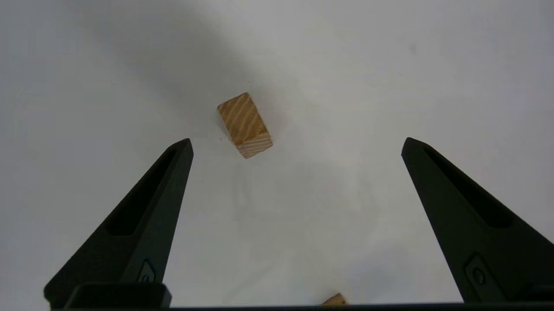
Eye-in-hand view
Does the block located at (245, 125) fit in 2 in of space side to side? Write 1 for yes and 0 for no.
1
